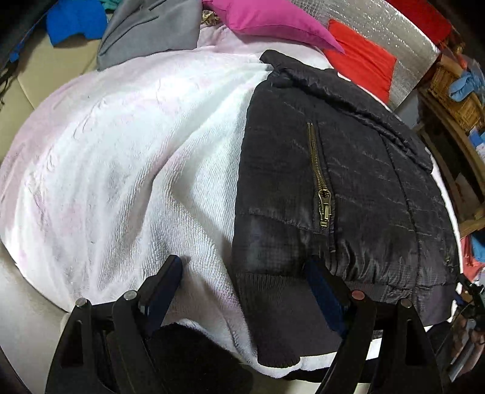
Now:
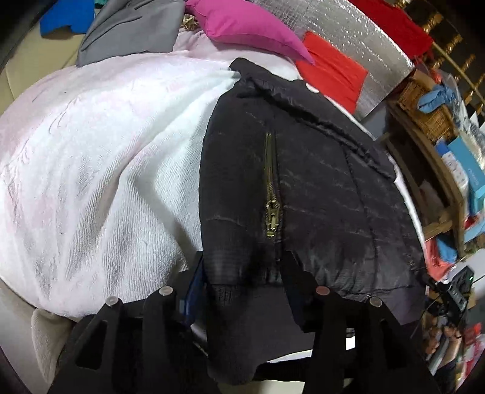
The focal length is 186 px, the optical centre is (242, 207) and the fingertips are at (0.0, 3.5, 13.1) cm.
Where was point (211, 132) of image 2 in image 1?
[250, 125]
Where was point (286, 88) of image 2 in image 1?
[320, 77]
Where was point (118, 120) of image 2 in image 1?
[147, 121]
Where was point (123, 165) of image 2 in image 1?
[156, 168]
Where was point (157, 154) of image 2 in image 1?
[194, 154]
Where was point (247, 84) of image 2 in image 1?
[281, 75]
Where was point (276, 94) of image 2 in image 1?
[312, 84]
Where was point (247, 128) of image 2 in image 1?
[287, 119]
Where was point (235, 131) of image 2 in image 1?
[275, 122]
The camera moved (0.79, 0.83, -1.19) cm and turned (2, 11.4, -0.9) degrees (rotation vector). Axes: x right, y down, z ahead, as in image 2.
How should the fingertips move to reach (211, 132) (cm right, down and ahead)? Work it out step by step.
In image 1: (250, 125)
Lens distortion: small
Corrected for the turn = (250, 125) rotated by (-2, -11.4, 0.9) degrees = (214, 132)
Shift in x = 214 − 211 = 3 px, too small to triangulate
Depth by eye ≈ 16.8 cm
Right of the camera ≈ -3.0 cm
Down from the camera ≈ -7.2 cm
From the fingertips = (right, down, depth) − fingertips = (-3.0, -7.2, 16.8) − (0.0, 3.5, 13.1) = (-3.0, -10.7, 3.7) cm
If I closed now, would that point be between the fingertips? no
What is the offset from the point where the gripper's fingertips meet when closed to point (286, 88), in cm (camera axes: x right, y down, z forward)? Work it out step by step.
In image 1: (320, 77)
Lens distortion: too large to triangulate
Depth by eye ≈ 25.2 cm
Right of the camera ≈ 7.1 cm
Down from the camera ≈ -19.4 cm
From the fingertips = (right, down, depth) − fingertips = (7.1, -19.4, 25.2) − (0.0, 3.5, 13.1) = (7.1, -22.9, 12.1) cm
If I closed now, would that point be between the fingertips? no
